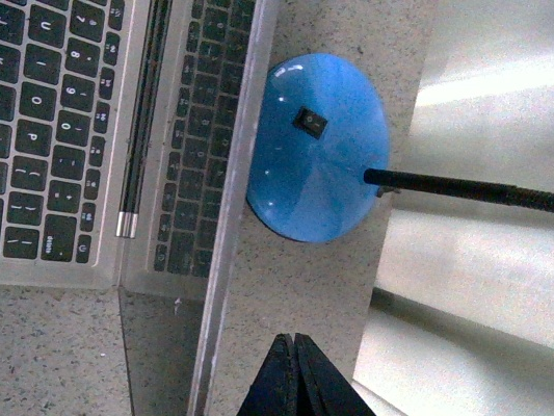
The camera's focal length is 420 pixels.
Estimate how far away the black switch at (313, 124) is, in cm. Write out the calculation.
Physical span ≈ 2.0 cm
Edges: (298, 115), (323, 130)
Span in the image = √((323 − 298)² + (130 − 115)²) = 29 px
Distance from the camera = focal length × physical span / span in the image = 420 × 2.0 / 29 = 29.0 cm
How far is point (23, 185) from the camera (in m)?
0.219
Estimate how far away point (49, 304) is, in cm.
24.6
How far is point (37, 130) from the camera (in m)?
0.218
